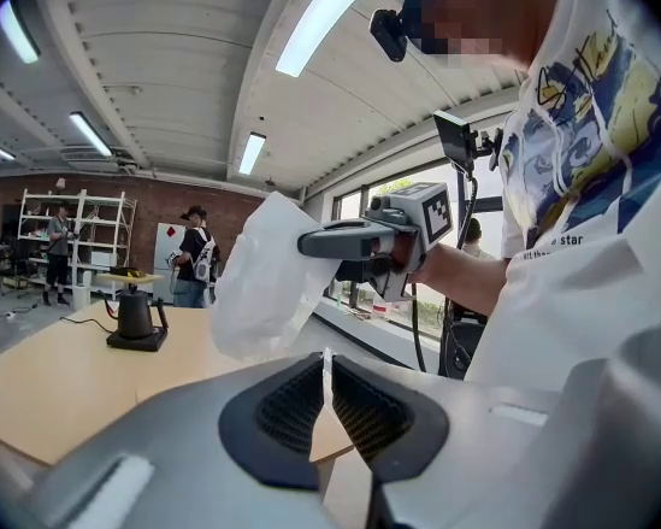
**Question:** Can you tell if the surface at [173, 201] is more than 500cm away from the camera? Return a boolean.
**Answer:** false

**Question:** Tell me how far into the scene the tissue at pixel [261, 283] sits, measured from the camera.
**Answer:** ~18cm

**Question:** What is the distance between the camera and the surface at [361, 327]?
**Answer:** ~247cm

**Question:** Work out how far the tissue at pixel [261, 283] is from the surface at [208, 222].
**Answer:** ~429cm

